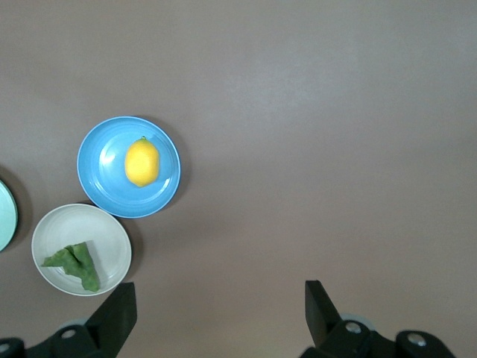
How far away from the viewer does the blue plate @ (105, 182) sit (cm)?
57.4 centimetres.
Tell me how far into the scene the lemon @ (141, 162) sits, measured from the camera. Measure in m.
0.515 metres.
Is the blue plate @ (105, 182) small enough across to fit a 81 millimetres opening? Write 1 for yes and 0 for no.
0
